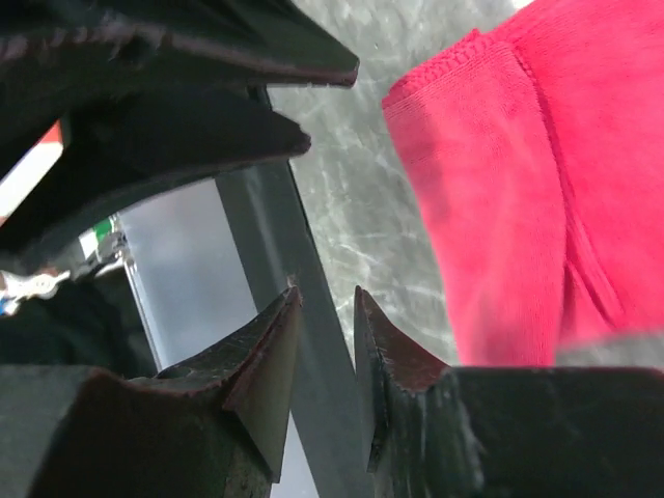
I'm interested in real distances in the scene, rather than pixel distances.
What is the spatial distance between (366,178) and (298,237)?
0.315 feet

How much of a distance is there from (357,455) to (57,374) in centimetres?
37.1

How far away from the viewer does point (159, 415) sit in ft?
0.149

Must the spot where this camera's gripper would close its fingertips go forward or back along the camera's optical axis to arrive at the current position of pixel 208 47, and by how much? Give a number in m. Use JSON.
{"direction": "back", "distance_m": 0.042}

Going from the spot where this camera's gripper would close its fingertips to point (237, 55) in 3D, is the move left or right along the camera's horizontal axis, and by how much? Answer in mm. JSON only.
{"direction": "left", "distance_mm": 24}

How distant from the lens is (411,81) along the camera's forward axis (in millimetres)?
201

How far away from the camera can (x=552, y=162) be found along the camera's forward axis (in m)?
0.179

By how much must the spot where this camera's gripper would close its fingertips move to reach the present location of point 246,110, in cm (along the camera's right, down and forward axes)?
(-3.5, -7.7, 2.4)

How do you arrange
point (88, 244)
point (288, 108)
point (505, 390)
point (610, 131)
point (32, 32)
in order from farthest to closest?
point (88, 244) → point (288, 108) → point (610, 131) → point (32, 32) → point (505, 390)

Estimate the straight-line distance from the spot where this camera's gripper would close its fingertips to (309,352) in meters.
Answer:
0.238

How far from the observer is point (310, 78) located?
133 mm

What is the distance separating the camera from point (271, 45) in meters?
0.123

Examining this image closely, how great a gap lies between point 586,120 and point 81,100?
0.186 meters

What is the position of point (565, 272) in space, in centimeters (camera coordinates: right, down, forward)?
(10.3, 1.2, 18.5)

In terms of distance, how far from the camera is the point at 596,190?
0.177 metres

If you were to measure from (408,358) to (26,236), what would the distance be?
0.389 feet

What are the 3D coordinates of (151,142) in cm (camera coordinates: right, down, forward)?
(-6.9, -3.8, 14.9)

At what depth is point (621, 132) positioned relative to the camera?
16.5 centimetres

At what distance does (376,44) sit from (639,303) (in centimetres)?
19.8

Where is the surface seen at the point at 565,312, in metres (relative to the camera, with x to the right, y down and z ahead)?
(0.106, 0.031, 0.190)

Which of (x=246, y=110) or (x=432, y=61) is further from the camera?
(x=432, y=61)

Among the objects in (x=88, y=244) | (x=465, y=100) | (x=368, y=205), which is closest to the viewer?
(x=465, y=100)

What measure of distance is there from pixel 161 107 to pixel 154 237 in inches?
19.72

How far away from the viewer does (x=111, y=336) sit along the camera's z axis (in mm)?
926

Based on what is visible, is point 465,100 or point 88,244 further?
point 88,244

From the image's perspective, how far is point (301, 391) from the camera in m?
0.397

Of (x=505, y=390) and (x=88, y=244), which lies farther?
(x=88, y=244)
